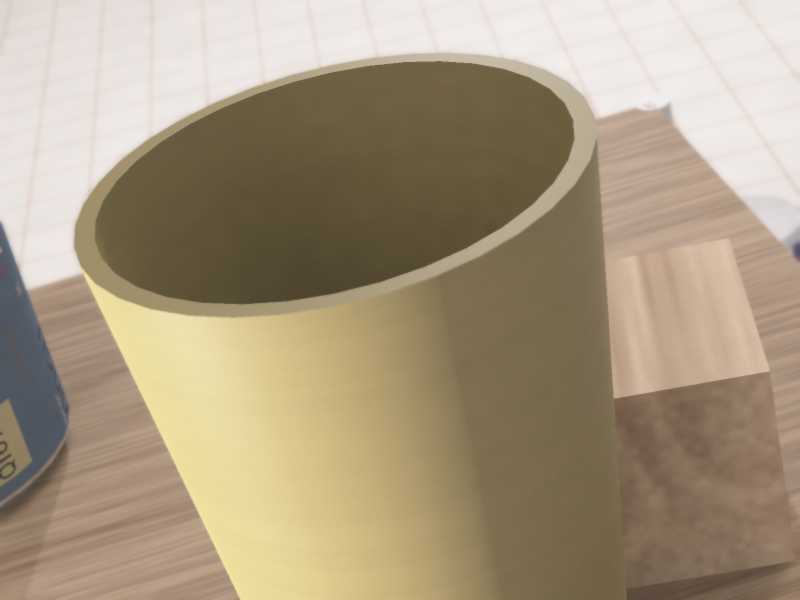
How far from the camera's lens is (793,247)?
1.103 metres

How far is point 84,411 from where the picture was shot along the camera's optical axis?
0.427 meters

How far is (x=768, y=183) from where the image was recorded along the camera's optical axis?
1386mm

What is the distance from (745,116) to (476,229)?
1.227 m

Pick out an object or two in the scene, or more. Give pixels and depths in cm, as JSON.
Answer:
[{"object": "block", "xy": [693, 419], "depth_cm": 31.7}]

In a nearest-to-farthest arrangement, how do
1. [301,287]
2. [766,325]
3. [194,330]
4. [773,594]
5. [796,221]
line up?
[194,330]
[301,287]
[773,594]
[766,325]
[796,221]

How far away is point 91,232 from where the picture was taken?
0.257 m

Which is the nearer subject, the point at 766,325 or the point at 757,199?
the point at 766,325

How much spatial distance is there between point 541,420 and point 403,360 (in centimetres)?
2.6

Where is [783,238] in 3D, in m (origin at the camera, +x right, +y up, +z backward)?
(0.224, 0.036, -1.102)

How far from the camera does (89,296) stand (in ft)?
1.553

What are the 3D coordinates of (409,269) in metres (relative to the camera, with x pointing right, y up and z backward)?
(0.002, 0.005, -0.300)

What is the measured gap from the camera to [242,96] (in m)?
0.286

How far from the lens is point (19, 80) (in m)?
1.882

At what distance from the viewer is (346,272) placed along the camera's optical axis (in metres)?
0.300

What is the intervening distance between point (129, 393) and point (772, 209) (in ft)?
2.503

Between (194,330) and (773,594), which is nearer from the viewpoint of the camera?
(194,330)
